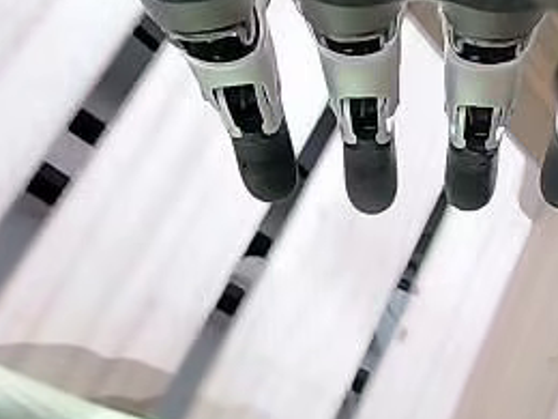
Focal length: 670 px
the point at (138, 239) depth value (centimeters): 24.5
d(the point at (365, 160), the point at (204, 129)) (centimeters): 10.1
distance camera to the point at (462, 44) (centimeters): 14.0
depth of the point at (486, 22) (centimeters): 12.5
